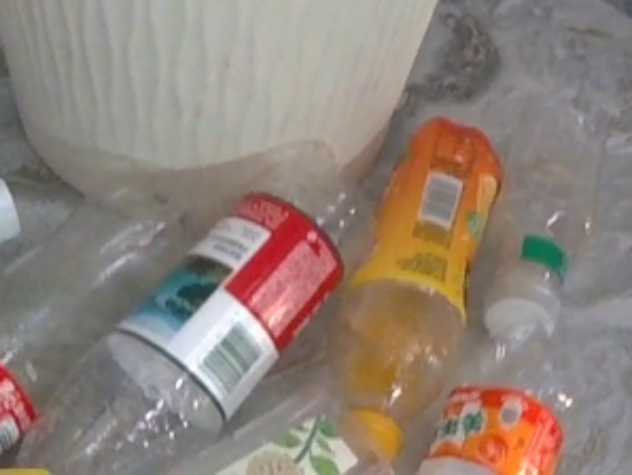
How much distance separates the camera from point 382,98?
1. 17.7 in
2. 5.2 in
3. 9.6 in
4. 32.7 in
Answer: 1
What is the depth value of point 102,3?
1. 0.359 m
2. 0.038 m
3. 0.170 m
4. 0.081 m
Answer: 1
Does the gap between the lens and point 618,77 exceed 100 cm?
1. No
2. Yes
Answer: 1
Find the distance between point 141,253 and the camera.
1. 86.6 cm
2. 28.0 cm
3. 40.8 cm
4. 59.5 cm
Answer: 3
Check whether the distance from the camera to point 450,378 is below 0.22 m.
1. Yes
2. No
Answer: 2
